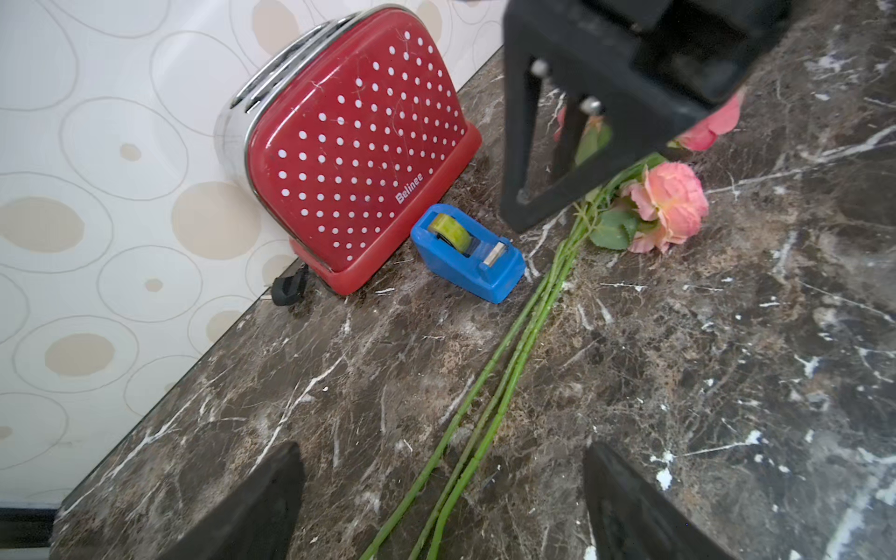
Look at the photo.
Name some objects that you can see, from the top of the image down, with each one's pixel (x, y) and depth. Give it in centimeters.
1. red polka dot toaster: [347, 136]; 30.4 cm
2. pink flower: [670, 194]; 23.9 cm
3. blue tape dispenser: [457, 248]; 30.8 cm

